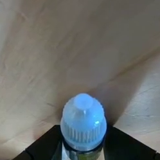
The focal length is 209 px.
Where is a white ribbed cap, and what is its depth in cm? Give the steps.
Pixel: (83, 124)
Edges: (60, 122), (106, 122)
Span in the image = 106 - 60 = 46 px
Actual span ≈ 1.9 cm
Depth = focal length × actual span / span in the image = 209 × 1.9 / 46 = 8.6 cm
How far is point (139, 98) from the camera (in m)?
0.073
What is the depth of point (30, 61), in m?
0.063
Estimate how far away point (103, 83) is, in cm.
6.8
